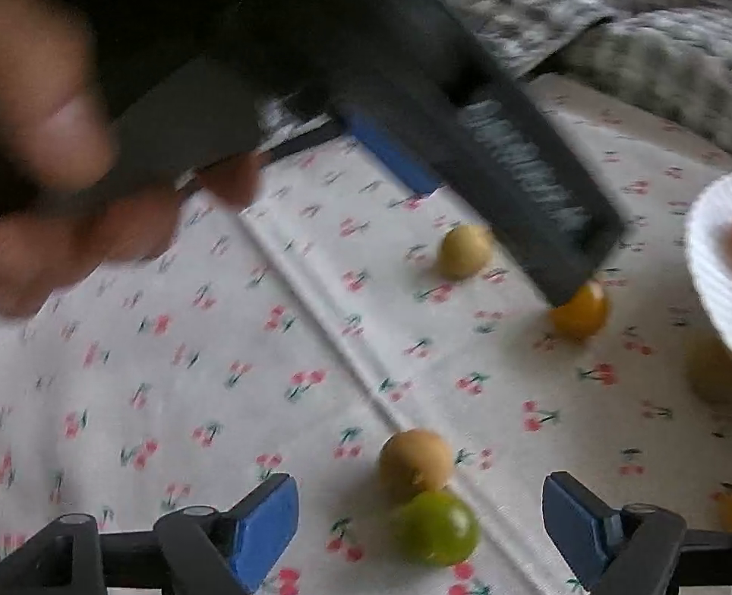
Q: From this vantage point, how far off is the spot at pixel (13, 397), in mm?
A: 252 mm.
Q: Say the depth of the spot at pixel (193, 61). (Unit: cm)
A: 10.8 cm.
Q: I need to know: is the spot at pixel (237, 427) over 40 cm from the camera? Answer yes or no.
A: No.
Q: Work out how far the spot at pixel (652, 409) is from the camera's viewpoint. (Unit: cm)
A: 21.1 cm.
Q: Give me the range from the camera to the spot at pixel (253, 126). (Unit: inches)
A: 5.1 in.
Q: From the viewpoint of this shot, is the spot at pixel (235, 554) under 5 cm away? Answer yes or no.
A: No.
